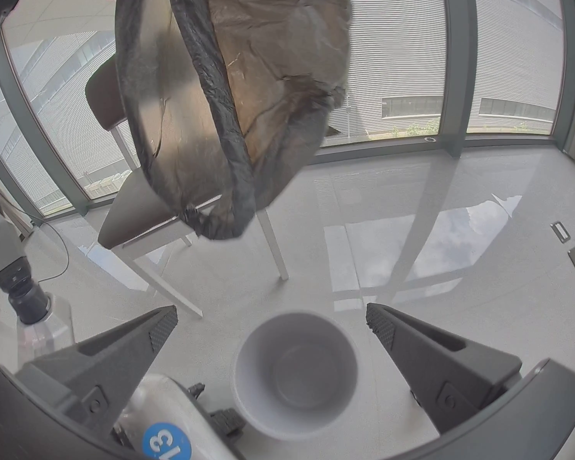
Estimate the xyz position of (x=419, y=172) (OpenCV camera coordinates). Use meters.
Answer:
(0.698, -0.283, 0.915)

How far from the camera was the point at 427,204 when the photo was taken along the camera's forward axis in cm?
77.9

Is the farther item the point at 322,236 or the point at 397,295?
the point at 322,236

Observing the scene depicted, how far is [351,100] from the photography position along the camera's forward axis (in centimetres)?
90.4

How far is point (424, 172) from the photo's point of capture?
907 mm

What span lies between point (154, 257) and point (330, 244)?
812 millimetres

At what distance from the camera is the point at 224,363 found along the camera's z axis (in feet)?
1.717

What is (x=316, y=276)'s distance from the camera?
0.678m

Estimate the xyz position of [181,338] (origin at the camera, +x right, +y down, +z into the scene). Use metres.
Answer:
(-0.351, 0.378, 0.583)

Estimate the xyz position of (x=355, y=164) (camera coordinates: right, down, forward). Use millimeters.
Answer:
(388, -360, 1055)

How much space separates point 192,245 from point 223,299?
0.334m

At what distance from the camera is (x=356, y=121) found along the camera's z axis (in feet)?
3.237

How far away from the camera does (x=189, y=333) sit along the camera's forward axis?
594 mm

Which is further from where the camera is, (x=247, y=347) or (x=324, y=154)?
(x=324, y=154)

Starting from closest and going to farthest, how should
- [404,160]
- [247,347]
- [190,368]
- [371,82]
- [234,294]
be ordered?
[247,347], [190,368], [234,294], [371,82], [404,160]

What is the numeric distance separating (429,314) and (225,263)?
72.9 cm

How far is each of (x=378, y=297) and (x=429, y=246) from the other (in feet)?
0.936

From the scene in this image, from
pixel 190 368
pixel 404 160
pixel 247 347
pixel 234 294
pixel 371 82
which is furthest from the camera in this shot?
pixel 404 160

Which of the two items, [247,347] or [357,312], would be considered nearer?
[247,347]

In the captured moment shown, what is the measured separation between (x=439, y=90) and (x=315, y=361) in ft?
4.621

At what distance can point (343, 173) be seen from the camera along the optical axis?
1017mm

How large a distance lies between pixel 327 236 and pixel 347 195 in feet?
0.841

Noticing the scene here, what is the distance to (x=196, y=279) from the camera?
0.737 meters
